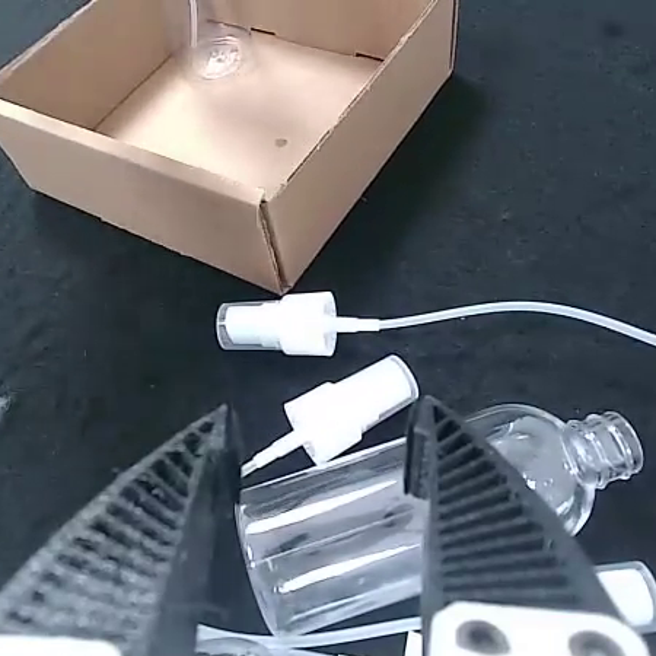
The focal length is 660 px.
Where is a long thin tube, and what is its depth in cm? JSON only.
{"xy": [519, 308], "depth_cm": 24.0}
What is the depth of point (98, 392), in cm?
25.2
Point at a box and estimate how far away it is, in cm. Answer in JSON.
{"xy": [121, 168], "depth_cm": 25.0}
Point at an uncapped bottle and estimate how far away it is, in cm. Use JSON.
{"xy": [566, 452], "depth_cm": 18.7}
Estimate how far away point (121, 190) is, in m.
0.266
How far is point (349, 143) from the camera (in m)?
0.252
